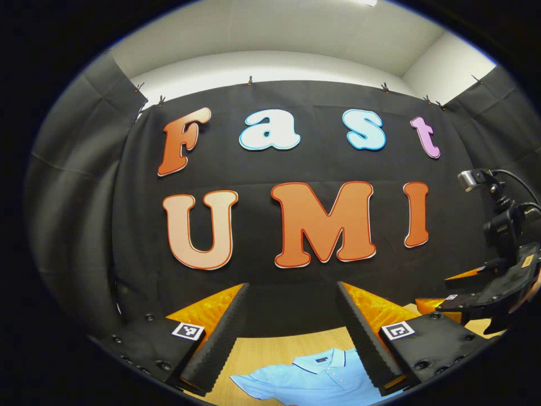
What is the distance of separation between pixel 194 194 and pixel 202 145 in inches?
8.46

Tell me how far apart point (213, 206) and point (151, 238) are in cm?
31.4

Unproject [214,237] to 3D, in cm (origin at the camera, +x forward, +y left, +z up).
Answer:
(56.3, 18.6, -12.7)

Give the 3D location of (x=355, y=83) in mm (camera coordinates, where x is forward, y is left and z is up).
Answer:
(673, -421, 732)

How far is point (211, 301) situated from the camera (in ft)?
0.364

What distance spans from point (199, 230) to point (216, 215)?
0.089 metres

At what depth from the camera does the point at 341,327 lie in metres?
0.537

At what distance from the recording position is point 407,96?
24.41 inches

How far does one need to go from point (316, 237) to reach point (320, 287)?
0.212m

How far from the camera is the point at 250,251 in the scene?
55.5cm

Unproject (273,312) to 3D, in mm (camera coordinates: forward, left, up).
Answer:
(547, 2, -454)

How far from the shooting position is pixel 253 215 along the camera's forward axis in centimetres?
56.6

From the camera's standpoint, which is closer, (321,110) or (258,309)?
(258,309)

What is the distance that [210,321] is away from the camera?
0.271 feet

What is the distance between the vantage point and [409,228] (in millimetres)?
536

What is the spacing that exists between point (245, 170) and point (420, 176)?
71.6cm

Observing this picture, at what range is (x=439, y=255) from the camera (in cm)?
52.1

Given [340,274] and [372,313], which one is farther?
[340,274]

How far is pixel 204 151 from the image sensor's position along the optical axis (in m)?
0.613

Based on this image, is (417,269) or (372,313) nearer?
(372,313)

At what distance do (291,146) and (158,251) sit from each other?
66.2 cm
